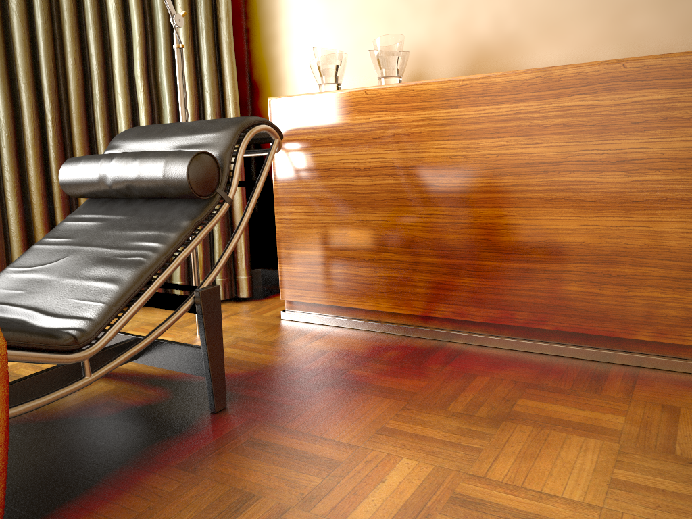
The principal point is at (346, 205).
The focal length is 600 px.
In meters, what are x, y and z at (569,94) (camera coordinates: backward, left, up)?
(-1.77, -0.66, 0.33)

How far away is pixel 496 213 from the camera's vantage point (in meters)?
1.92

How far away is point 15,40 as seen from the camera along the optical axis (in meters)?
2.49

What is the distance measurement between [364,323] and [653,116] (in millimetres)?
1195

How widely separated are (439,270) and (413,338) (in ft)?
0.90

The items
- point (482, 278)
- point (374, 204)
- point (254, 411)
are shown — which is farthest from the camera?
point (374, 204)

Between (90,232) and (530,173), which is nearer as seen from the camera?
(90,232)

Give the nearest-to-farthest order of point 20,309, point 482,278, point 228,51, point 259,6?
point 20,309 → point 482,278 → point 228,51 → point 259,6

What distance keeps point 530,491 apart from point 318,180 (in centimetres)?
136

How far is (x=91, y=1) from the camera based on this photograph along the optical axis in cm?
257

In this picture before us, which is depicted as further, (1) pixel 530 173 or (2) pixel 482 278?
(2) pixel 482 278

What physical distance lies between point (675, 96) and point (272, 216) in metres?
1.87

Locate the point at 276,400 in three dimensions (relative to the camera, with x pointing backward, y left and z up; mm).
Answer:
(-1658, 192, -541)

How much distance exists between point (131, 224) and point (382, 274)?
35.7 inches

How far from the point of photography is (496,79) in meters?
1.87

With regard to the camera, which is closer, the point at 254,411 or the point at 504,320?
the point at 254,411

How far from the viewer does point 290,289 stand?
7.84ft

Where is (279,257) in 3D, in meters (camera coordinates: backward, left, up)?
(-2.40, 0.27, -0.21)

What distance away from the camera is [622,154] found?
1.71 meters

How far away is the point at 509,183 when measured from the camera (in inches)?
74.3

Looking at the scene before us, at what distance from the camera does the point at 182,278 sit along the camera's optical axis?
2.70 meters

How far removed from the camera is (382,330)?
2203mm

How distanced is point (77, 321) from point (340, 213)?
42.7 inches
